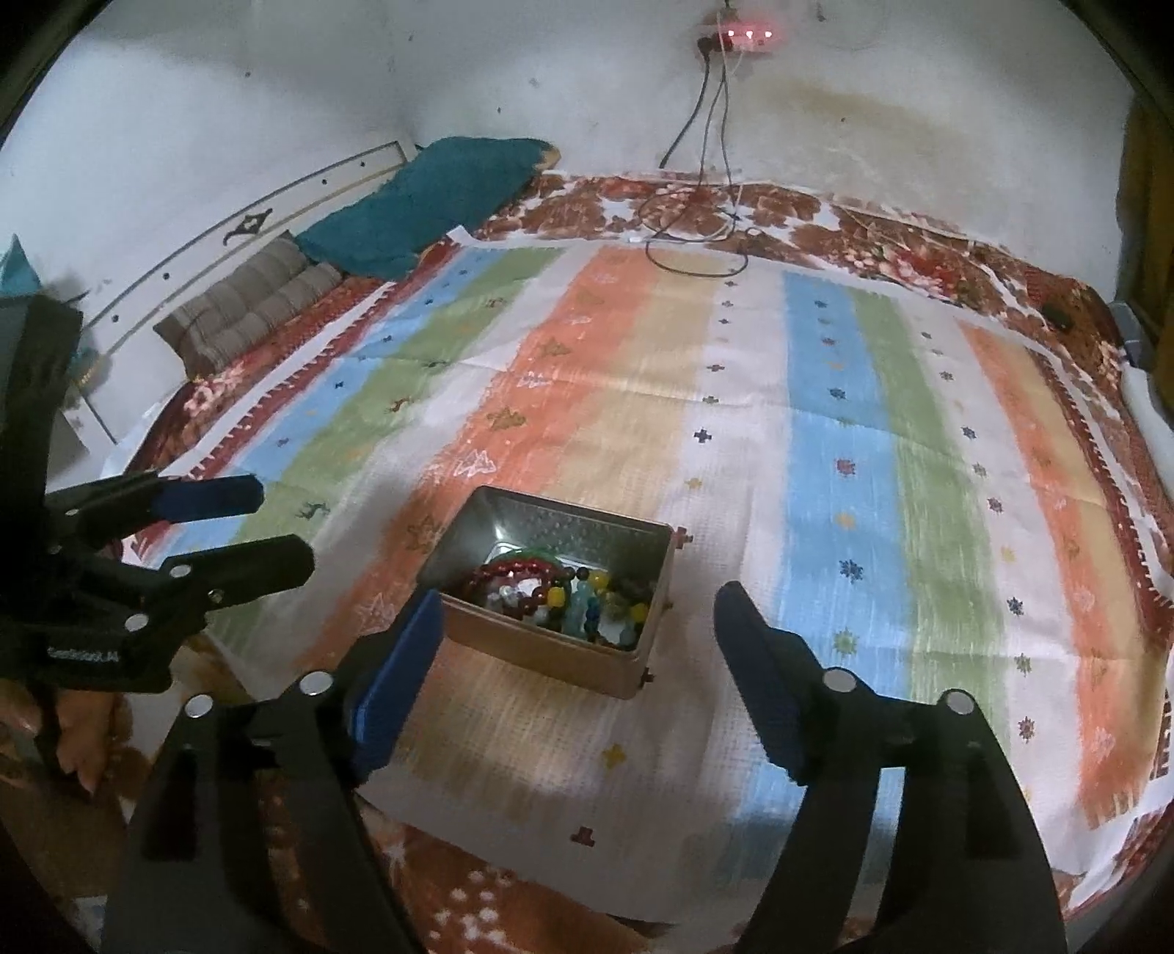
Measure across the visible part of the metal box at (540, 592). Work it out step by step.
Physical span ≈ 10.9 cm
Edge pixels: (519, 666), (567, 503)
Span in pixels = √((567 - 519)² + (666 - 503)²) = 170 px
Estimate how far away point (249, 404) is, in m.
0.509
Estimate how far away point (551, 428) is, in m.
0.431
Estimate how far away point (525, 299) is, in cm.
61.7
